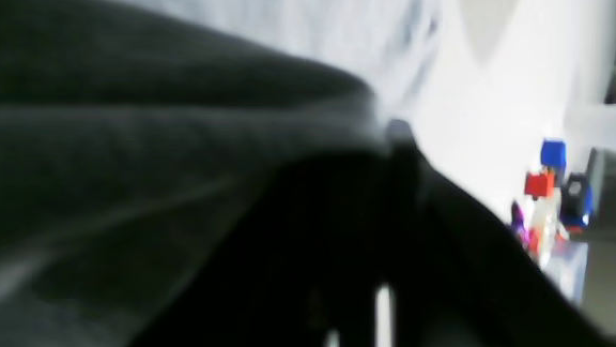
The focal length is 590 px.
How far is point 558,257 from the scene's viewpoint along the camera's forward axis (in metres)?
0.940

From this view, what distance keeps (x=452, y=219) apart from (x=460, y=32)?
42.8 cm

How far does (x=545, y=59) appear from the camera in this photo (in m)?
0.792

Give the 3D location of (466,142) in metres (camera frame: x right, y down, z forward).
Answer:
(0.150, -0.028, 0.538)

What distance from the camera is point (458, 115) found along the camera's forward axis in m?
0.502

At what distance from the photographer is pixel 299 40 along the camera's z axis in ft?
0.944

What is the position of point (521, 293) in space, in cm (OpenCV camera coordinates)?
(2.7, 1.5, 7.0)

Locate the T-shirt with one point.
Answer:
(10, 139)

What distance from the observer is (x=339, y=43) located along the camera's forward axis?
1.049ft

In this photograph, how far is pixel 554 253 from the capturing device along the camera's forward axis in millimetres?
929

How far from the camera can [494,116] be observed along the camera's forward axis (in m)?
0.609

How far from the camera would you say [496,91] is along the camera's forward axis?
60.5 cm
